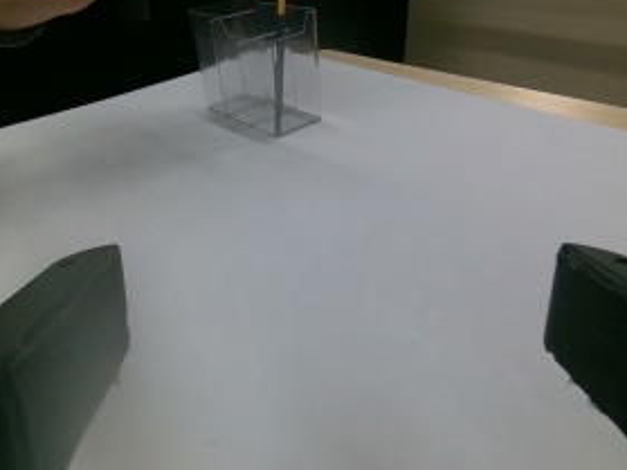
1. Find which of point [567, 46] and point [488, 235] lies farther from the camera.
Point [567, 46] is more distant.
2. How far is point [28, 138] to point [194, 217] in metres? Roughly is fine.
Close to 0.29m.
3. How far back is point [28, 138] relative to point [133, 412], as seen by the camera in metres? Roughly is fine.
It's 0.29m farther away.
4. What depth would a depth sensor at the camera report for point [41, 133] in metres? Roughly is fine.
Somewhere near 0.52m.
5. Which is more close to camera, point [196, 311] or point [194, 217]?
Closer: point [196, 311]
